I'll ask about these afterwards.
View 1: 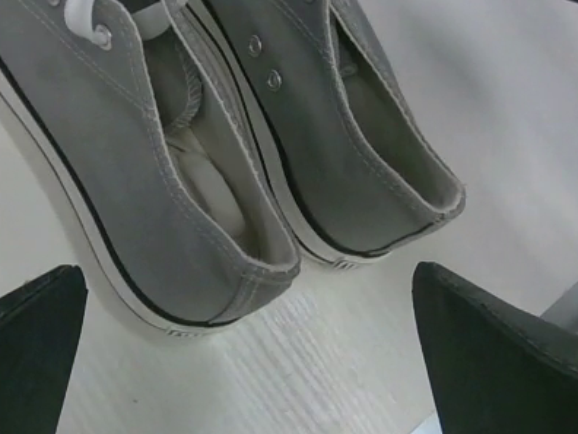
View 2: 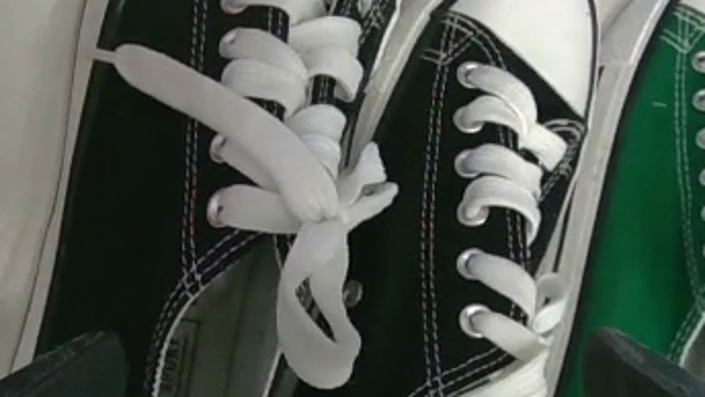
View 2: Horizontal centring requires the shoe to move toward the left.
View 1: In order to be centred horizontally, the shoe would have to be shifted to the right.
